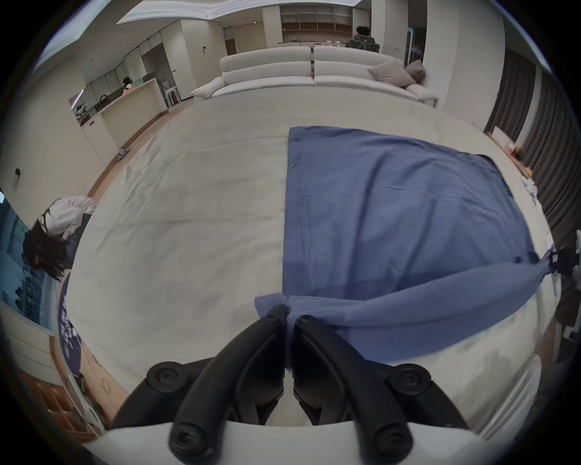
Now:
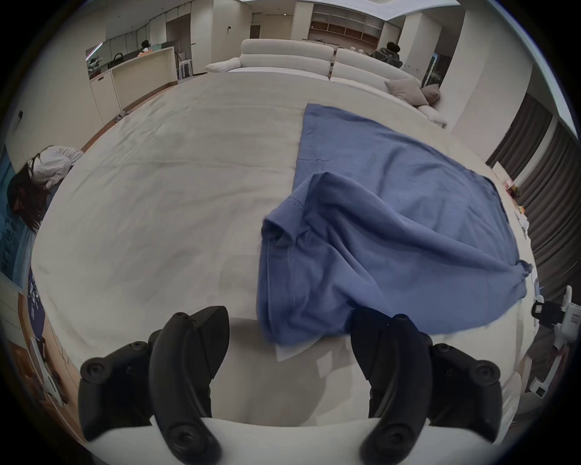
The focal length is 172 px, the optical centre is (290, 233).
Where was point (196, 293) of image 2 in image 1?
[224, 327]
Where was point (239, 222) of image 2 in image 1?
[246, 269]
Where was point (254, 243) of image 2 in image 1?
[260, 285]
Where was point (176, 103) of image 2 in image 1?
[170, 148]
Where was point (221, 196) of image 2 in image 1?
[229, 249]
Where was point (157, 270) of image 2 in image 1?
[193, 314]
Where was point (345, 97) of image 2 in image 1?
[327, 105]
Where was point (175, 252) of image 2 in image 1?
[203, 298]
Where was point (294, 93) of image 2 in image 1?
[277, 116]
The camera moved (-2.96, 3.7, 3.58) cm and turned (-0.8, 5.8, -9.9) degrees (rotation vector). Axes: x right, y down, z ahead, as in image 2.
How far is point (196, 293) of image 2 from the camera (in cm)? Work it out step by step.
Same point in image 1: (224, 327)
Lens distortion: too large to triangulate
Estimated depth ≈ 11.2 cm
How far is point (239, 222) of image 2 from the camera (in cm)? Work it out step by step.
Same point in image 1: (246, 269)
Lens distortion: small
With the camera's turn undone = (246, 269) rotated by (0.8, -5.8, 9.9) degrees = (222, 258)
Shift in y = 258 − 222 = 36 px
Pixels from centre = 258 − 233 = 25 px
Depth = (focal length × move down − pixels from centre × move ahead) ÷ shift = (172 × 3.7 − 25 × 3.58) ÷ 36 = (636.4 − 89.5) ÷ 36 = 546.9 ÷ 36 = 15.2 cm
